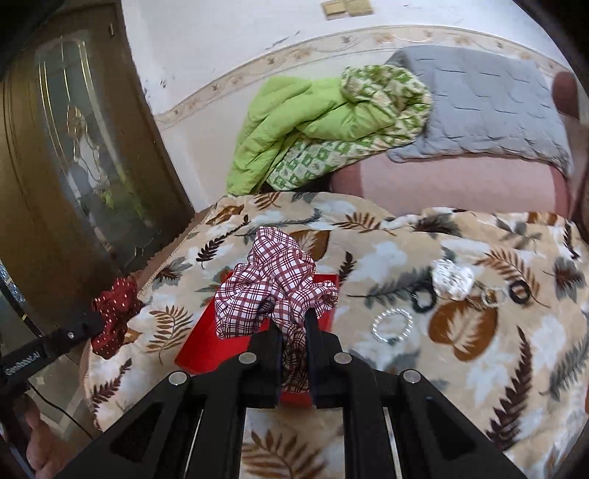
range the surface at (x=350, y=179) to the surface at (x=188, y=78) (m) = 0.955
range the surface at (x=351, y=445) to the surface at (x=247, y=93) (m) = 1.032
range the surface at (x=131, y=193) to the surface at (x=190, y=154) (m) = 0.394
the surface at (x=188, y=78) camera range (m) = 0.768
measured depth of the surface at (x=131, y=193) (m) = 0.866
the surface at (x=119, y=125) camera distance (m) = 0.722
